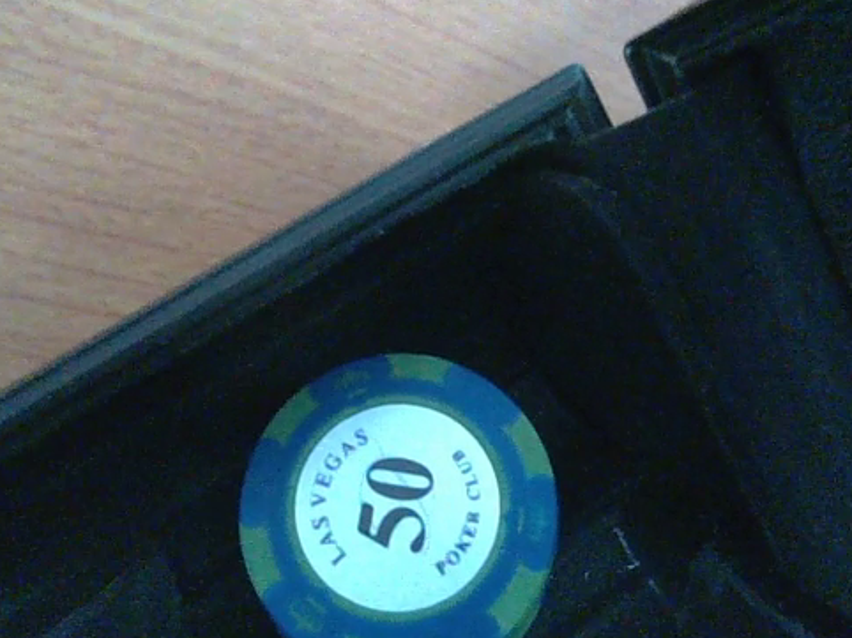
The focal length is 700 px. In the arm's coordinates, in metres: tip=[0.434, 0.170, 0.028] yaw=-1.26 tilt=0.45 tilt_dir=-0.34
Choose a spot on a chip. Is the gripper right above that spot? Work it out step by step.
Chip: at (396, 525)
Where the gripper would land: (431, 576)
Offset right in the picture: about -0.006 m
Offset up in the picture: about 0.010 m
Picture right, in the arm's axes = (cos(yaw), sin(yaw)) = (cos(-1.26), sin(-1.26)) = (0.306, -0.952)
Picture up, in the arm's axes = (-sin(yaw), cos(yaw)) = (0.952, 0.306)
Move = offset right * picture right + offset up * picture up = -0.006 * (0.306, -0.952) + 0.010 * (0.952, 0.306) = (0.008, 0.009) m
Target = tip + move = (0.434, 0.170) + (0.008, 0.009) = (0.442, 0.179) m
Distance to move = sqrt(0.008^2 + 0.009^2) = 0.012 m
Lined up (within 0.02 m)? 0.012 < 0.02, so yes
